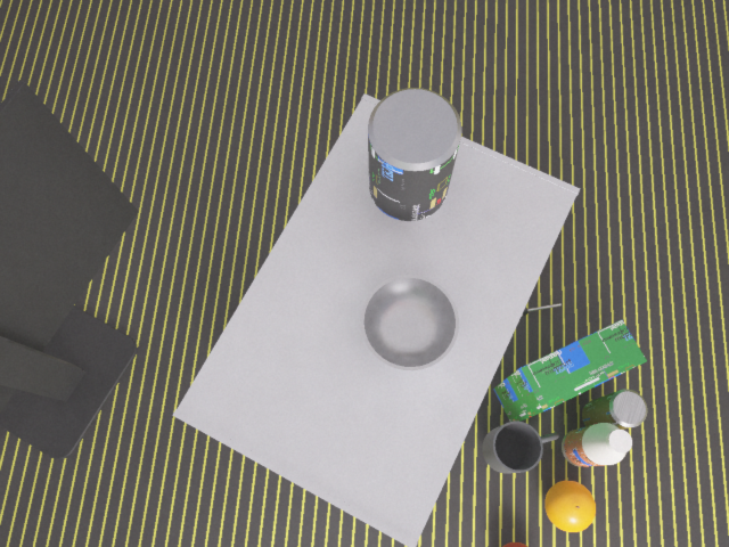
The can at 616,409 sits 90 cm from the camera.
The camera's distance to point 597,1 comes out to 127 cm.
The bottle at 596,445 sits 88 cm from the camera.
In this image, the depth of the box at 568,372 is roughly 85 cm.
